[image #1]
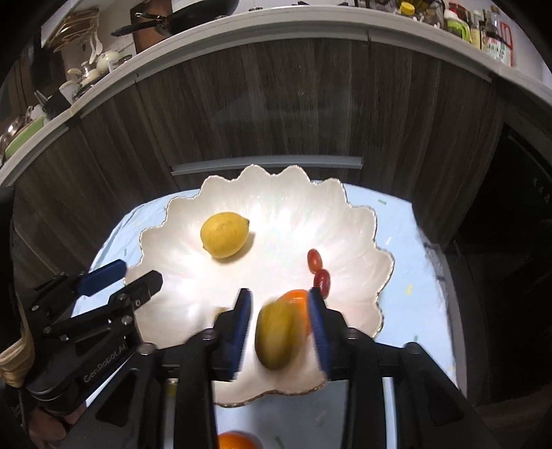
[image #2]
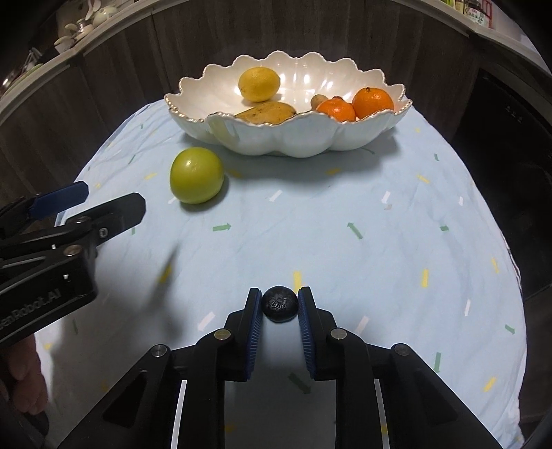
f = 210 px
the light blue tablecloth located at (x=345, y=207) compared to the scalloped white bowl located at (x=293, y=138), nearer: scalloped white bowl
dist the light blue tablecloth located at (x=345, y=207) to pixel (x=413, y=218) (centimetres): 6.2
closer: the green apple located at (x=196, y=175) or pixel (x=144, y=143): green apple located at (x=196, y=175)
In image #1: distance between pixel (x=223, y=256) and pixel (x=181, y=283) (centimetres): 6.7
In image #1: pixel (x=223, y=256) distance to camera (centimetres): 25.2
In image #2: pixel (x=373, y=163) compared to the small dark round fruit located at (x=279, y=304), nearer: small dark round fruit located at (x=279, y=304)
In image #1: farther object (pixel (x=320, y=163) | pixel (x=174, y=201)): pixel (x=320, y=163)
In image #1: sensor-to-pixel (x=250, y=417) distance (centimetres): 15.2
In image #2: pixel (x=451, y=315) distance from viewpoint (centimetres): 11.0
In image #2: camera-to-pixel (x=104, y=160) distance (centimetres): 22.6
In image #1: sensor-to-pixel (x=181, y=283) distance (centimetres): 24.9
